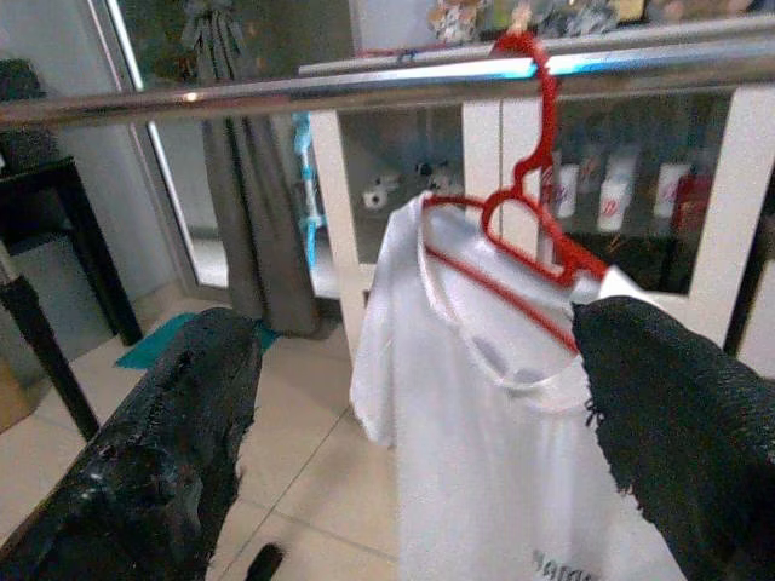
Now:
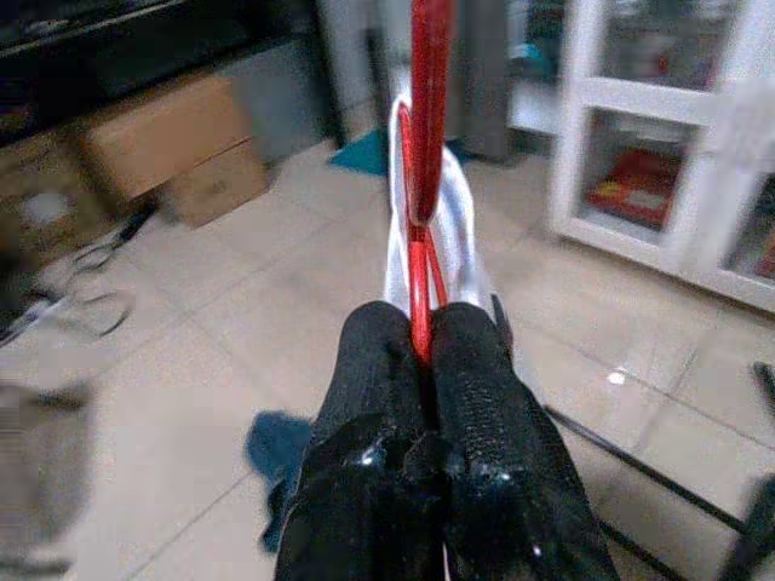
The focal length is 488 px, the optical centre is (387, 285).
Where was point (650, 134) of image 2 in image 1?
hidden
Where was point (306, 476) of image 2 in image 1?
on the gripper
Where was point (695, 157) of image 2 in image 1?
hidden
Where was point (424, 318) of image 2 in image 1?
moved
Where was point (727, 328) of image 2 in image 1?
hidden
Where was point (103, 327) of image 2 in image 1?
out of view
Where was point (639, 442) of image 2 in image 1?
out of view
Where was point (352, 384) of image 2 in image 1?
on the gripper
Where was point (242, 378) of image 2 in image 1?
out of view
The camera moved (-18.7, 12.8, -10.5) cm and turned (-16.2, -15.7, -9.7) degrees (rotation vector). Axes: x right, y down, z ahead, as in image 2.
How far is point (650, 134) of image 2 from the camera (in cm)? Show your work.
Same point in image 1: hidden, so can't triangulate
Depth by eye ≈ 101.4 cm
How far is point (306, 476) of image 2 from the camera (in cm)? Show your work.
Same point in image 1: it moves with the camera, so can't triangulate
Depth by eye ≈ 6.2 cm
